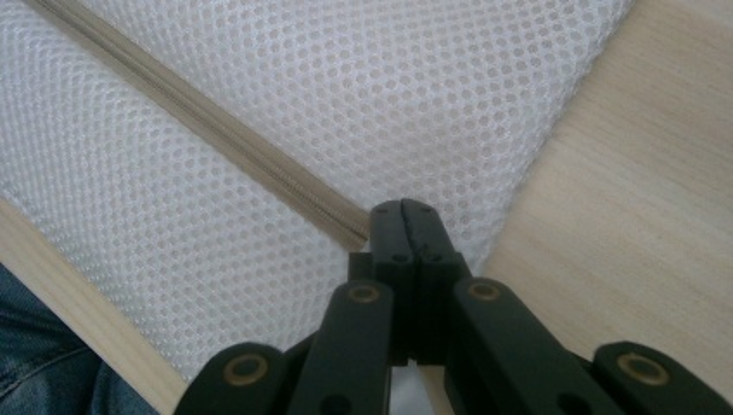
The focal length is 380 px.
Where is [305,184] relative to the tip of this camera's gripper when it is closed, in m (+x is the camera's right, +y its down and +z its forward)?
(-0.027, -0.014, 0.002)

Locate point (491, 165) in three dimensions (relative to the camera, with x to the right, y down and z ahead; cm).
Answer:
(3.7, -1.2, 11.0)

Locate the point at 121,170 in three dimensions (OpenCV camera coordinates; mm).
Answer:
(-85, -13, 131)

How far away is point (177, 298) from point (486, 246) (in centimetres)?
9.9

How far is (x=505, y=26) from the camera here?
11.2 centimetres

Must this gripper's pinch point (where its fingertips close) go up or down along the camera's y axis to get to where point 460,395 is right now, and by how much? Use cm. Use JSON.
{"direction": "down", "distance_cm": 2.6}

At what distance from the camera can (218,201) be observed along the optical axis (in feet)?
0.400

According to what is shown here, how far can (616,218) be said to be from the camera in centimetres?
10.4

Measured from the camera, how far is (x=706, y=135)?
0.102m

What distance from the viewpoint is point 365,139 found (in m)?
0.108

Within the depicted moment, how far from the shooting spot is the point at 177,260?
0.124 m

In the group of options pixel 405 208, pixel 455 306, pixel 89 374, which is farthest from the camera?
pixel 89 374

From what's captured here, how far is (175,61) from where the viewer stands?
13.5 cm

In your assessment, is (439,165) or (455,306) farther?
(439,165)

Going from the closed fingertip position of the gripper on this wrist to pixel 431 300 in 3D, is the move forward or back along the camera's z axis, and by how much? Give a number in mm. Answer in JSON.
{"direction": "back", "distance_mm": 41}

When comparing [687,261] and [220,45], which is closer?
[687,261]

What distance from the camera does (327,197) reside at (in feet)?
0.331

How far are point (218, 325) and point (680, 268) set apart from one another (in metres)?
0.130

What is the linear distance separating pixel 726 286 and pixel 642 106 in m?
0.052

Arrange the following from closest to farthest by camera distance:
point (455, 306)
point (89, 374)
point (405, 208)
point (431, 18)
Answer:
point (455, 306), point (405, 208), point (431, 18), point (89, 374)

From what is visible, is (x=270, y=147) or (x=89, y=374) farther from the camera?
(x=89, y=374)

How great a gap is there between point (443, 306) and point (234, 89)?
0.333ft

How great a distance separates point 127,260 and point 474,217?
0.114 metres

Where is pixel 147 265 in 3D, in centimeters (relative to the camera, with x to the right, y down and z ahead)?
(-7.3, 2.0, 12.5)

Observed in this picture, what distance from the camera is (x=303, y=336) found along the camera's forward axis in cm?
9.9

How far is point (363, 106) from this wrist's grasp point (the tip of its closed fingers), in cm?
3.9

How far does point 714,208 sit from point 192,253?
0.152 m
